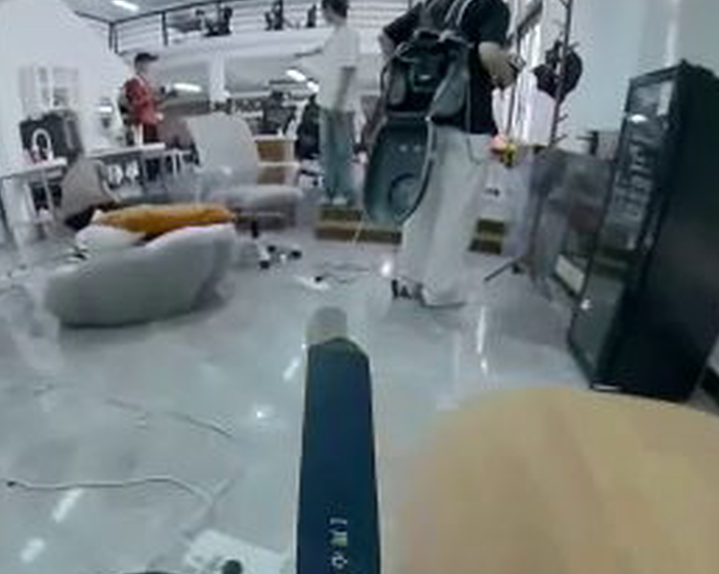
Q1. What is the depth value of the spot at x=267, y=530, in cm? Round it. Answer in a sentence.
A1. Seen from the camera, the spot at x=267, y=530 lies at a depth of 72cm.

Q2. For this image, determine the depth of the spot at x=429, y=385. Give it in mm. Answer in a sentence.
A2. The z-distance from the camera to the spot at x=429, y=385 is 1308mm.

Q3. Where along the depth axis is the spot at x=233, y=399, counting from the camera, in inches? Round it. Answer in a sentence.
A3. The spot at x=233, y=399 appears at a camera distance of 47in.

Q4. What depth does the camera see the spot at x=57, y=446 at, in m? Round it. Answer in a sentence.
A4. The spot at x=57, y=446 lies at roughly 0.95m from the camera.

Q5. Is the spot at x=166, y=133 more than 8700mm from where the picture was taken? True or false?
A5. False

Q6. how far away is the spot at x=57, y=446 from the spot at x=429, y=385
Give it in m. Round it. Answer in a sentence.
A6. The spot at x=429, y=385 and the spot at x=57, y=446 are 1.12m apart.

